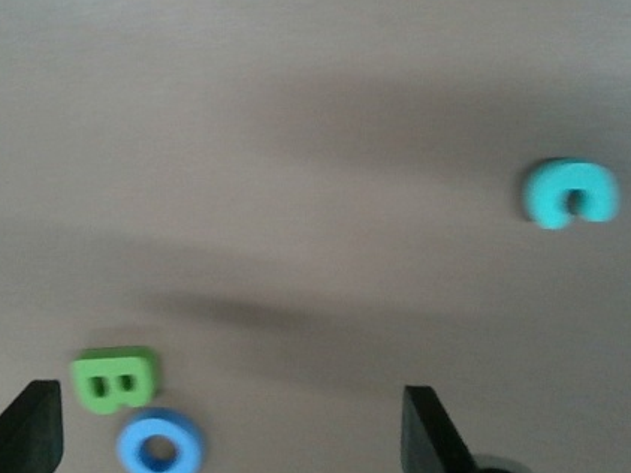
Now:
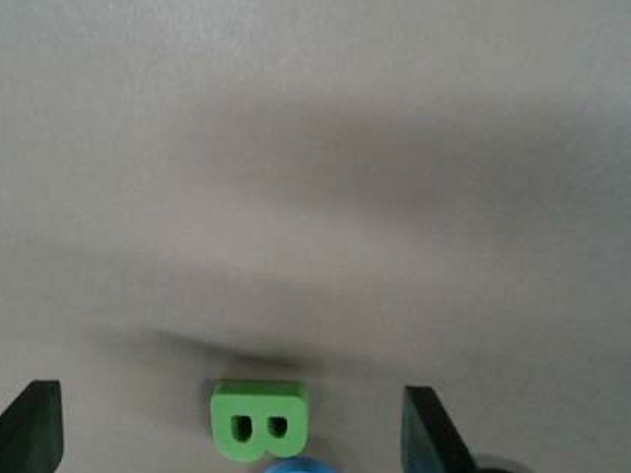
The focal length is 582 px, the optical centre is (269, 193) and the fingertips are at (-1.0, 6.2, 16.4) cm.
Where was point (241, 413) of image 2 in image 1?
[96, 375]
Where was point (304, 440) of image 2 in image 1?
[149, 393]
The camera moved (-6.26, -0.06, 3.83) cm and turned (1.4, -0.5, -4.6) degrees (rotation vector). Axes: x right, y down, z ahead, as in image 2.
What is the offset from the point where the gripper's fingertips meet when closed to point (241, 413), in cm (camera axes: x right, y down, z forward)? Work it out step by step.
Same point in image 1: (96, 375)
Lens distortion: small
Without the rotation = (96, 375) rotated by (-1.4, 0.5, 4.6) degrees = (86, 376)
Disparity in x = 86 − 241 = -155 px
Pixels from centre = 86 − 269 = -183 px
Depth = (focal length × move right − pixels from centre × move ahead) ÷ disparity = (582 × (-6.26) − (-183) × 3.83) ÷ (-155) = (-3643.32 − (-700.89)) ÷ (-155) = -2942.43 ÷ (-155) = 19.0 cm
Right of the camera = (x − centre x) × depth ÷ focal length = (241 − 269) × 19.0 ÷ 582 = -0.9 cm
Down from the camera = (y − centre y) × depth ÷ focal length = (413 − 193) × 19.0 ÷ 582 = 7.2 cm
From the fingertips = (right, down, depth) − fingertips = (-0.9, 7.2, 19.0) − (-1.0, 6.2, 16.4) = (0.1, 1.0, 2.6) cm
Is that point where the fingertips would close? no
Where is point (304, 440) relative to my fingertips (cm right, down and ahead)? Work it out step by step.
Same point in image 1: (149, 393)
Lens distortion: small
Without the rotation = (149, 393) rotated by (-1.4, 0.5, 4.6) degrees = (137, 398)
Disparity in x = 137 − 304 = -167 px
Pixels from centre = 137 − 269 = -132 px
Depth = (focal length × move right − pixels from centre × move ahead) ÷ disparity = (582 × (-6.26) − (-132) × 3.83) ÷ (-167) = (-3643.32 − (-505.56)) ÷ (-167) = -3137.76 ÷ (-167) = 18.8 cm
Right of the camera = (x − centre x) × depth ÷ focal length = (304 − 269) × 18.8 ÷ 582 = 1.1 cm
Down from the camera = (y − centre y) × depth ÷ focal length = (440 − 193) × 18.8 ÷ 582 = 8.0 cm
From the fingertips = (right, down, depth) − fingertips = (1.1, 8.0, 18.8) − (-1.0, 6.2, 16.4) = (2.1, 1.8, 2.4) cm
Is that point where the fingertips would close? no
